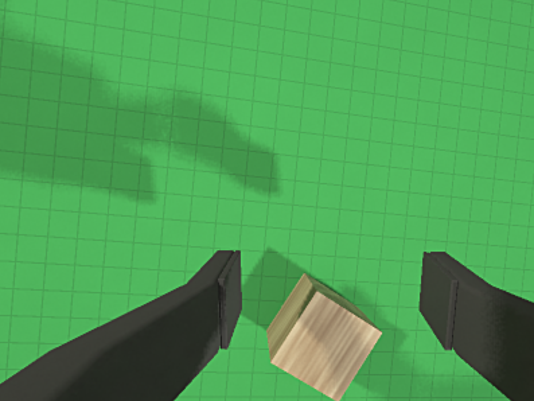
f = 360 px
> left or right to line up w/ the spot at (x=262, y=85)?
Left, as far as I can tell.
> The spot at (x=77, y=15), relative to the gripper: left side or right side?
left
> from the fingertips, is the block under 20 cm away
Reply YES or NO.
YES.
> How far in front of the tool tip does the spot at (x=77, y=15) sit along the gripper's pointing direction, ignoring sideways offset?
Looks like 9 cm.
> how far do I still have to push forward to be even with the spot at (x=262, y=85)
The spot at (x=262, y=85): 10 cm.
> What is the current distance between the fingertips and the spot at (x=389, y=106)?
I'd put it at 14 cm.
